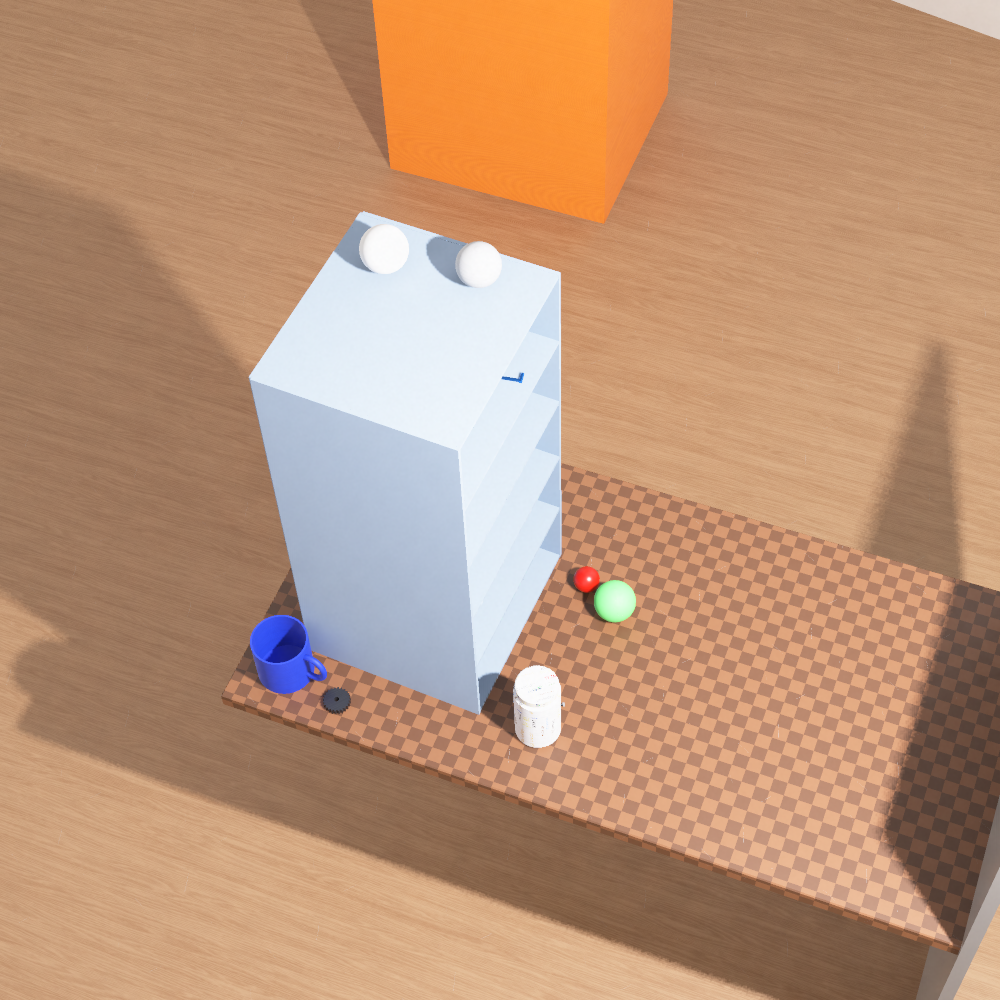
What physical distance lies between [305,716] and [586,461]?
134.2cm

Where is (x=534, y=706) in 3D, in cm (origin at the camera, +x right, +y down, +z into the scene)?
(5.1, 30.6, 269.2)

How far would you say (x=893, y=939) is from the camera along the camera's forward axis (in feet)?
11.00

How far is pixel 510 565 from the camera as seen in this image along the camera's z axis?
282.6 centimetres

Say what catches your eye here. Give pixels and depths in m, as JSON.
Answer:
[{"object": "gear", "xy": [335, 704], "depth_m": 2.840}]

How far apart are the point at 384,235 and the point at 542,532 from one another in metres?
0.64

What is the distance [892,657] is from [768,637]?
19.6 cm

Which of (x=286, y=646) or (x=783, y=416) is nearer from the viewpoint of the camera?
(x=286, y=646)

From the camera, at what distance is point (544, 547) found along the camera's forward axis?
9.840 feet

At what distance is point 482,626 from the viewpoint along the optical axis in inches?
108.76

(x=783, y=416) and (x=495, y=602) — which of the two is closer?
(x=495, y=602)

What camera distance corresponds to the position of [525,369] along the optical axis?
2529 millimetres

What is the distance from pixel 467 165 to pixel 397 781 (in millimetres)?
1633

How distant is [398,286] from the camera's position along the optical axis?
244.4 cm

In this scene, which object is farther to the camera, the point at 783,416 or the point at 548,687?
the point at 783,416

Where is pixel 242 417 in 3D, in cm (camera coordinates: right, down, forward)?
(-58.4, -18.7, 411.5)

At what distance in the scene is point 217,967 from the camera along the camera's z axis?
3.36m

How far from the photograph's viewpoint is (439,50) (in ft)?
13.71
